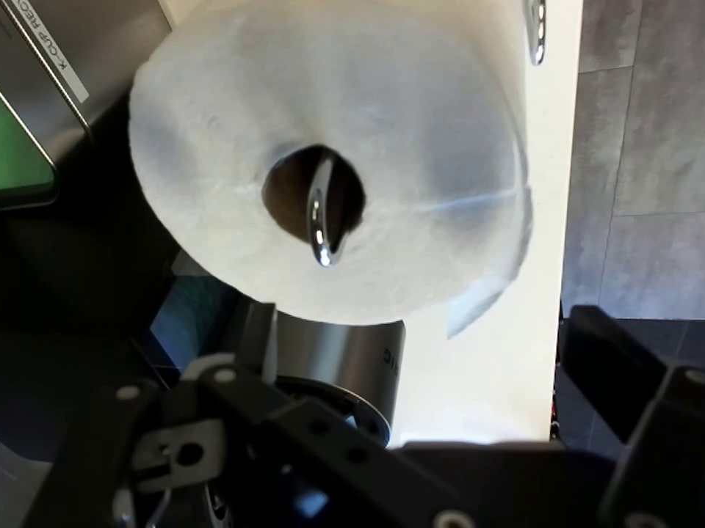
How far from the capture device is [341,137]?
0.580ft

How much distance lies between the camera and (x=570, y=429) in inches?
102.20

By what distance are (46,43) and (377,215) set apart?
1.030ft

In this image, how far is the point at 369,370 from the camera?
0.37 metres

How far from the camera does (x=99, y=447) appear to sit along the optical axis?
8.9 centimetres

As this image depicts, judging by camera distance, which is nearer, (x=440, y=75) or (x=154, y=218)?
(x=440, y=75)

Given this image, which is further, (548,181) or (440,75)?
(548,181)

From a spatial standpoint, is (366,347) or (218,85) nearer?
(218,85)

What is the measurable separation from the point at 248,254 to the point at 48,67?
0.853 ft

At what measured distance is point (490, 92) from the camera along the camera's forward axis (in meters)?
0.16

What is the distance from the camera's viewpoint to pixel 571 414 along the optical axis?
2516 millimetres

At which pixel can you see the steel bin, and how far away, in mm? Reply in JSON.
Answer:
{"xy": [107, 40], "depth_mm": 422}

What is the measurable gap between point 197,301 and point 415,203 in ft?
0.68

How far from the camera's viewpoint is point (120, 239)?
357mm

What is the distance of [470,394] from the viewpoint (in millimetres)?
699

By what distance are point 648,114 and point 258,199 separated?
1480mm

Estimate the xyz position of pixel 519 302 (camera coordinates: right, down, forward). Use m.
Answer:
(0.175, 0.041, 0.581)

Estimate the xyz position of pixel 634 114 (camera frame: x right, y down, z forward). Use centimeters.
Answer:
(71.3, -38.0, 142.0)
